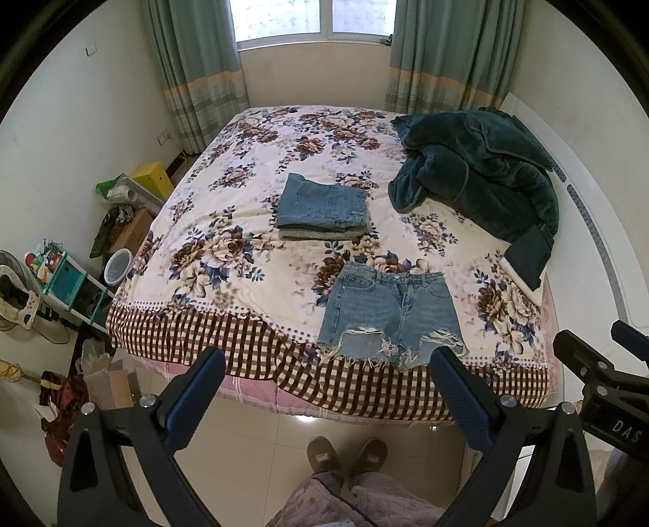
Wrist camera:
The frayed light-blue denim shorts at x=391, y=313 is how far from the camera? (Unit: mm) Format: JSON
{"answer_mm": 784}
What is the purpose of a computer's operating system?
An operating system manages a computer's hardware and provides the services that other programs need in order to run.
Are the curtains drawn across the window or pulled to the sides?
Pulled to the sides
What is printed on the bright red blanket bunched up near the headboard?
The bunched-up item near the headboard is dark teal rather than bright red, and no print is evident on it.
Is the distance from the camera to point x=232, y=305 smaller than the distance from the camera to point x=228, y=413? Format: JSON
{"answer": true}
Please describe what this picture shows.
The picture shows a high view of a bedroom in which denim garments and a dark teal bundle of fabric lie on a floral bedspread, with black robotic arms in the foreground and a person's feet visible below.
